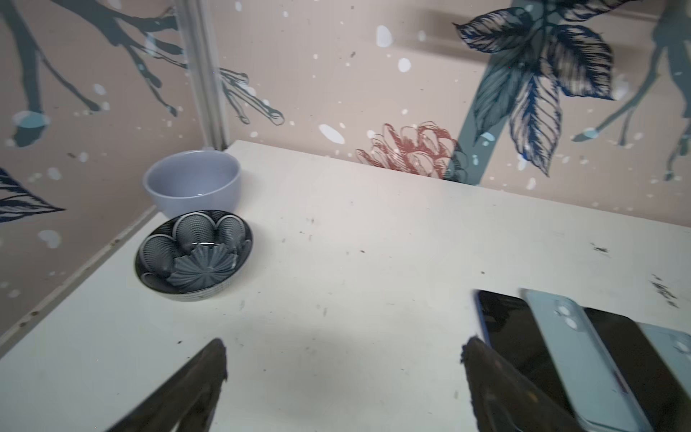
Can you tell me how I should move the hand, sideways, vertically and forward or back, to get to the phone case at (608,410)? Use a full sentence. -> Relative to the gripper's fingertips, the phone case at (608,410) is positioned 11.0 inches right, 7.9 inches down and 3.0 inches forward.
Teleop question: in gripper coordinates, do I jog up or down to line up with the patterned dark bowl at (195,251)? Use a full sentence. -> In the end effector's frame, pointing straight at the patterned dark bowl at (195,251) requires the gripper to move down.
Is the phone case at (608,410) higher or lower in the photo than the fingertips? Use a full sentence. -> The phone case at (608,410) is lower in the photo.
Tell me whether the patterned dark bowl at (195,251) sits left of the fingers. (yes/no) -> yes
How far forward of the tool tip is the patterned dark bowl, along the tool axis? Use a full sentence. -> Depth-wise, along the approach, the patterned dark bowl lies in front of the fingers by 7.6 inches.
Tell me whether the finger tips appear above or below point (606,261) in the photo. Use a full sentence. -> The finger tips appear below point (606,261) in the photo.
